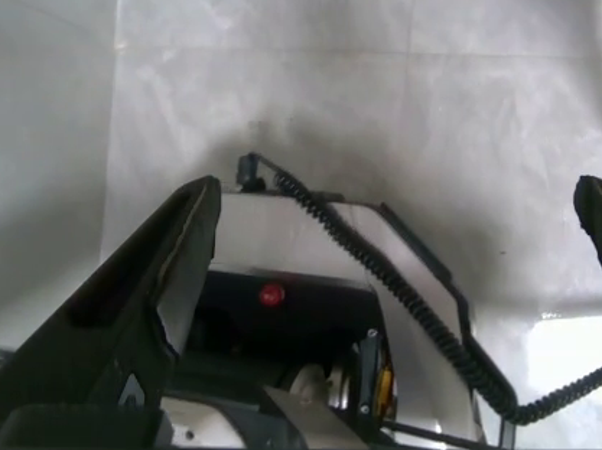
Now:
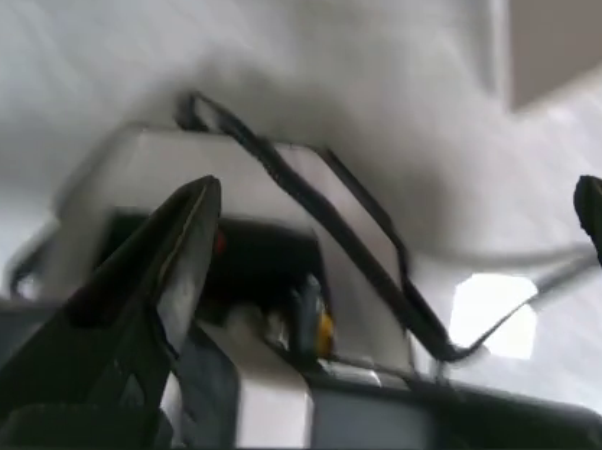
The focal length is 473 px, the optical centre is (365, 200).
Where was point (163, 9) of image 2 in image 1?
[272, 67]
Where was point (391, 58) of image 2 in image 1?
[503, 100]
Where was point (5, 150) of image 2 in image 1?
[125, 208]
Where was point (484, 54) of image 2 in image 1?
out of view
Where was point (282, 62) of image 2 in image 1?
[390, 111]
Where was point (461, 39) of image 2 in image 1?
[576, 76]
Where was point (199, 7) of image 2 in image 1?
[307, 63]
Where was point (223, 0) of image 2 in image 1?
[329, 55]
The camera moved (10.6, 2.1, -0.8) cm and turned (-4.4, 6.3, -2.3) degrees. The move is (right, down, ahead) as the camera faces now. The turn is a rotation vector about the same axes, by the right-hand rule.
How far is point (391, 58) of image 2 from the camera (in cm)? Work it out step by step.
Same point in image 1: (503, 100)
Lens distortion: small
With the camera's turn undone = (503, 100) rotated by (4.4, -6.3, 2.3) degrees = (455, 69)
Disparity in x = 455 - 391 = 64 px
Pixels from centre = 455 - 365 = 90 px
Depth = (focal length * move right - pixels from centre * move ahead) / disparity = (473 * 10.6 - 90 * (-0.8)) / 64 = (5013.8 - (-72)) / 64 = 5085.8 / 64 = 79.5 cm
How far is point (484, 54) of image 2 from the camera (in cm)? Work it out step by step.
Same point in image 1: out of view, so can't triangulate
Depth: about 76.8 cm
